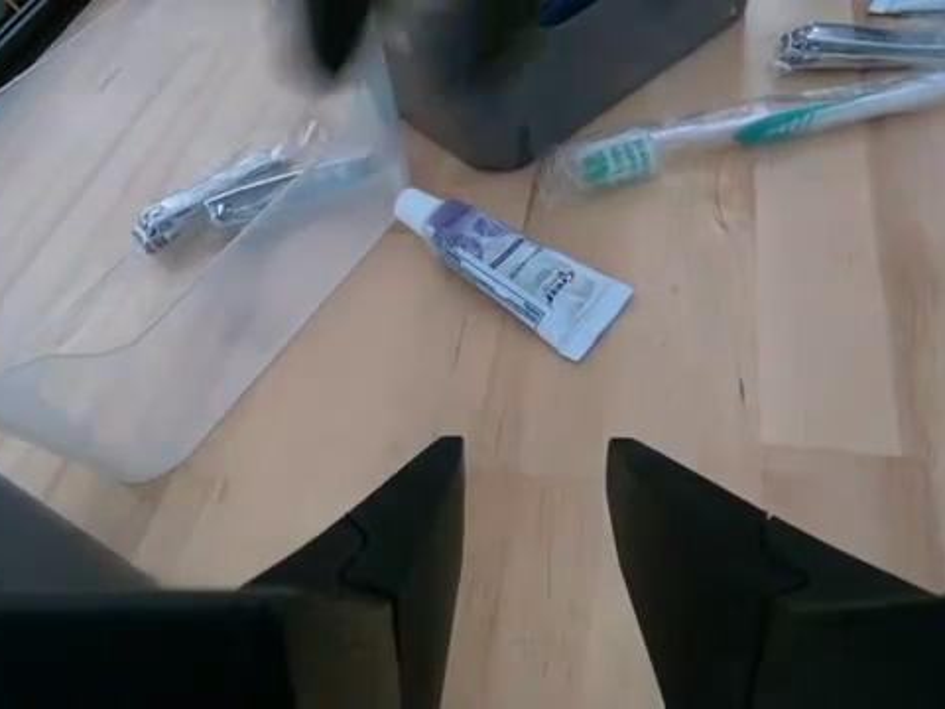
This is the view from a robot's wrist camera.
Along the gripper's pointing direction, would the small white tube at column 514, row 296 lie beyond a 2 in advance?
yes
